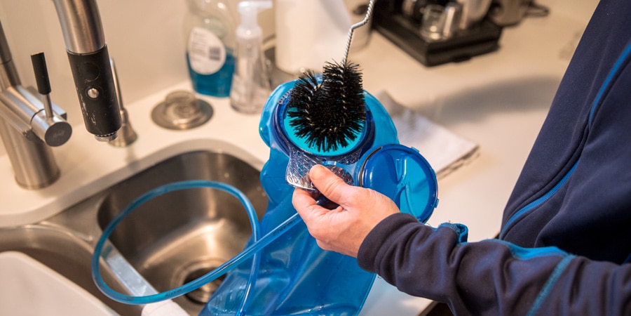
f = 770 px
How long is the drain cover in reality?
a: 0.173m
b: 0.085m
c: 0.348m
d: 0.042m

b: 0.085m

Can the hand, opened 0.033m, get around the black bristle brush head?
a: Yes
b: No

b: No

Range to the black bristle brush head?
a: 1.689m
b: 0.349m
c: 0.768m
d: 0.159m

c: 0.768m

